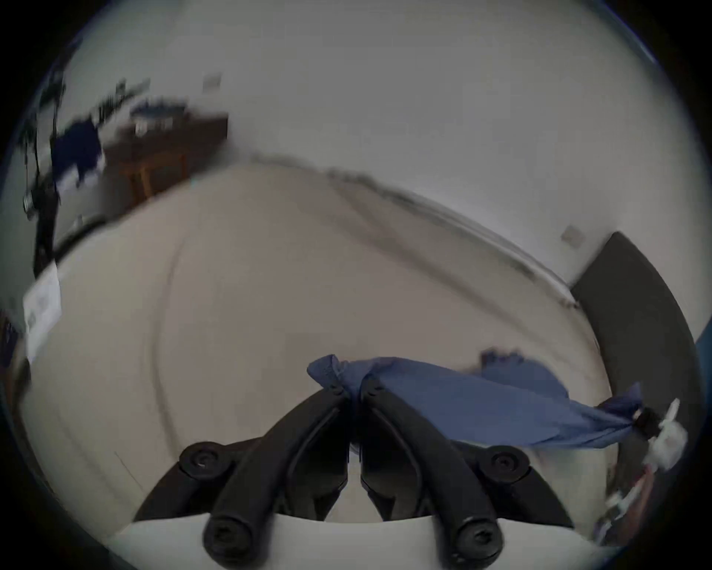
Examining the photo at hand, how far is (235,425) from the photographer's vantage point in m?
0.185

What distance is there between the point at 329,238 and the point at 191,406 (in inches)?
16.35

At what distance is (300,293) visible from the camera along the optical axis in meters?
0.347

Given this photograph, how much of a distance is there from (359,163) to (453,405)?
3.219 feet

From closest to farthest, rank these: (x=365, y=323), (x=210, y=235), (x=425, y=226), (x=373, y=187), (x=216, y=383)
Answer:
(x=216, y=383), (x=365, y=323), (x=210, y=235), (x=425, y=226), (x=373, y=187)

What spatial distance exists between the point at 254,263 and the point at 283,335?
16.7 centimetres

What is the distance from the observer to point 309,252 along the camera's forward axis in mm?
426

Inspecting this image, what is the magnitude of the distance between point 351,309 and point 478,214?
87.5 centimetres

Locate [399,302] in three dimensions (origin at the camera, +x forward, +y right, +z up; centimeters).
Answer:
(38.3, 7.9, -3.2)

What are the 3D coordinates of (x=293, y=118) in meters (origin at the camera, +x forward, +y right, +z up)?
(0.782, -0.302, 0.808)

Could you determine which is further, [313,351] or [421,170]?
[421,170]

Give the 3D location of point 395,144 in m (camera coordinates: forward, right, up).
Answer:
(0.776, 0.169, 0.612)

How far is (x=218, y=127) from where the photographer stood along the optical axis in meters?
0.801

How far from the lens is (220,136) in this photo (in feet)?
2.877

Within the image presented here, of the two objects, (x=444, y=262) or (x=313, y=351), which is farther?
(x=444, y=262)

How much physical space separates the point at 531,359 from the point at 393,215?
0.556m

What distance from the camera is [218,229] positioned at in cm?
41.2

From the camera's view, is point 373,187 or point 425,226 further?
point 373,187

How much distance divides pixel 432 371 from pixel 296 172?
0.837 metres

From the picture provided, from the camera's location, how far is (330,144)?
2.777ft

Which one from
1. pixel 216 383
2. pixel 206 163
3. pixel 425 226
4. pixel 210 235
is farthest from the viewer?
pixel 206 163

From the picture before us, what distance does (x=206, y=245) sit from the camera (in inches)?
14.54

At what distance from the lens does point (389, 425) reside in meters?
0.067
